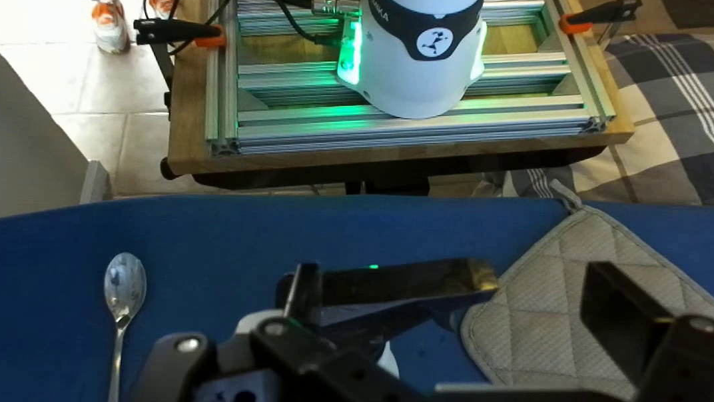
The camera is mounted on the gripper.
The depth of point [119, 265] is 15.8in.
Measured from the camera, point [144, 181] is 58.3in away.
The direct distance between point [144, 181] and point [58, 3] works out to 34.4in.
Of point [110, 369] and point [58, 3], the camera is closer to point [110, 369].
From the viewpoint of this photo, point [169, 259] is 17.0in away.
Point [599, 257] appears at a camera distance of 18.0in.
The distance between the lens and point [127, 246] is 17.2in.
